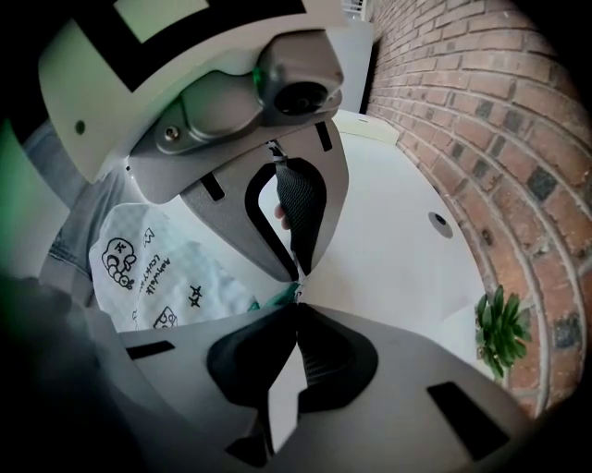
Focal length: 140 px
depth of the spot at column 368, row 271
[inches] 5.3 in.
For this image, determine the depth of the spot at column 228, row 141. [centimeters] 6.0 cm.
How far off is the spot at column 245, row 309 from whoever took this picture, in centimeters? 9.0 cm.
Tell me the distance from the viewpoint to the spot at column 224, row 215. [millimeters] 81 mm.
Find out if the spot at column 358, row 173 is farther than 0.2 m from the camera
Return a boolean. True
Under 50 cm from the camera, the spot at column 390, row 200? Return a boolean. True
